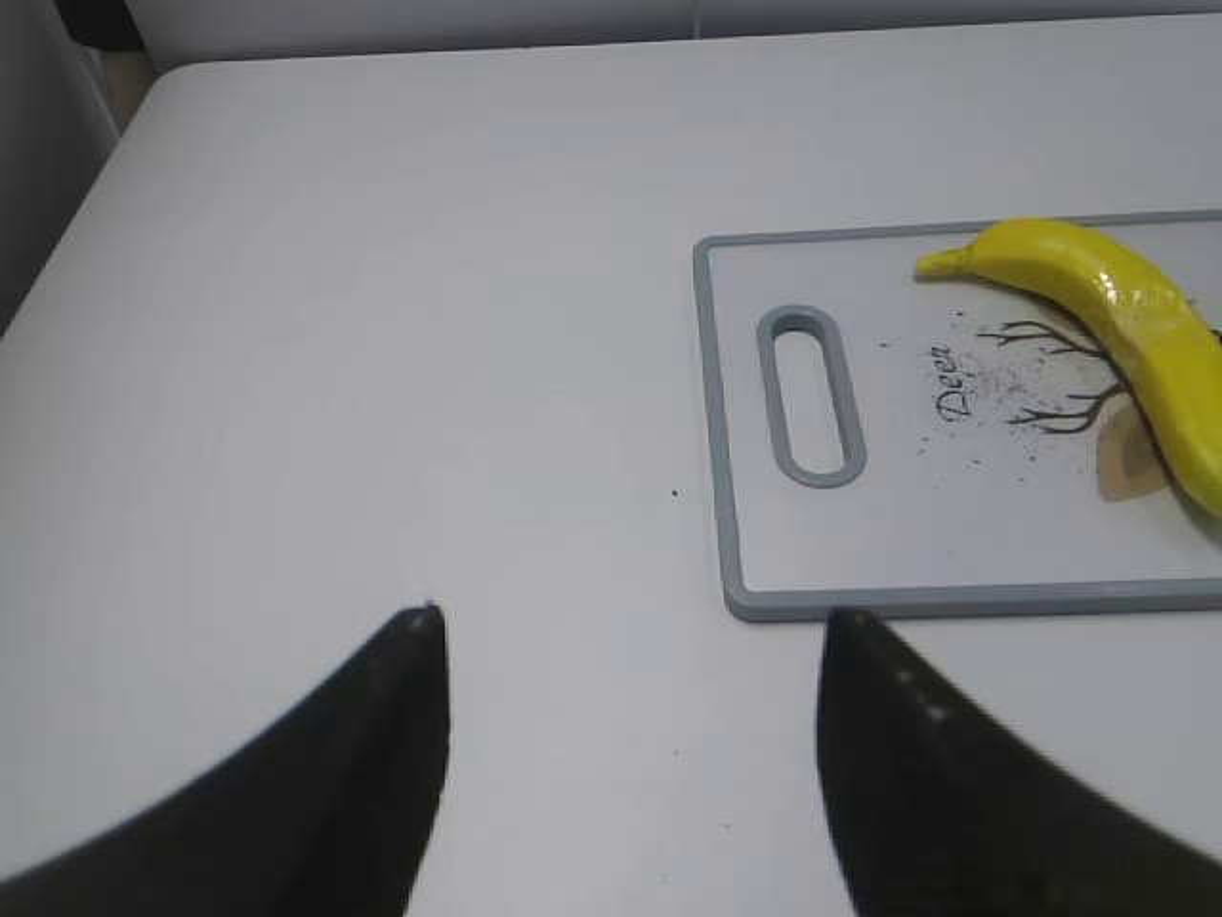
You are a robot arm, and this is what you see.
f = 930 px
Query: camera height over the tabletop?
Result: The camera is at 33.8 cm.
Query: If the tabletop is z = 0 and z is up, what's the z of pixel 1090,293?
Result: Its height is 2.9 cm.
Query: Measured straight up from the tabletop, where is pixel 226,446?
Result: Its height is 0.0 cm.
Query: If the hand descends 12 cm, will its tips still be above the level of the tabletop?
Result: Yes
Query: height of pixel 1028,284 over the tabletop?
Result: It's 1.8 cm up.
